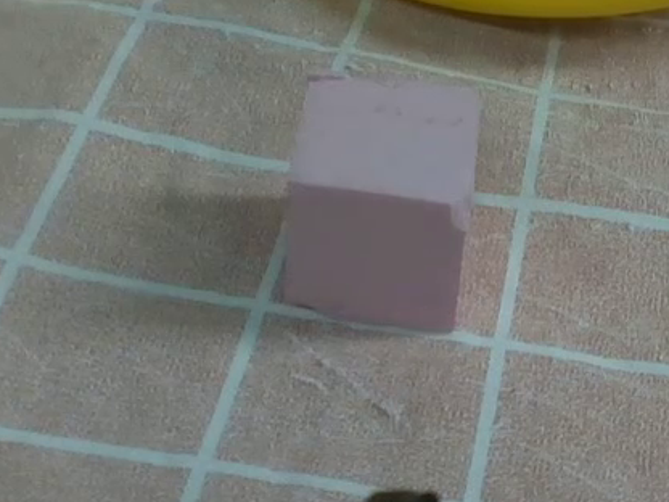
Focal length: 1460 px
depth reading for the spot at pixel (449, 435) (mm):
271
depth to the spot at pixel (131, 209) (mm):
312
camera-to-spot at pixel (61, 147) distance (mm):
325
the spot at pixel (69, 280) z-depth (mm):
297
sensor-to-spot at pixel (568, 280) distance (mm):
301
sensor-to-spot at pixel (203, 103) distance (mm):
336
the spot at pixel (459, 293) distance to camera (mm):
281
real distance the spot at pixel (449, 435) to the spot at pixel (61, 147) (mm):
112
